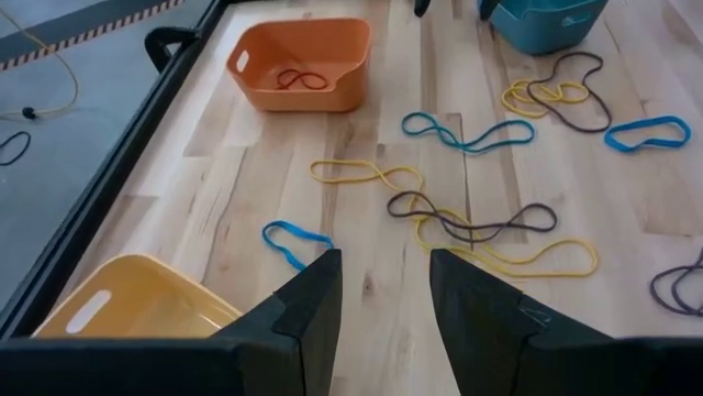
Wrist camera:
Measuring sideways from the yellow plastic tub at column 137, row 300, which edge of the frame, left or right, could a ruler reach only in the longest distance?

right

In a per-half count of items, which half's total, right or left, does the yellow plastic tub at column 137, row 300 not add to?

right

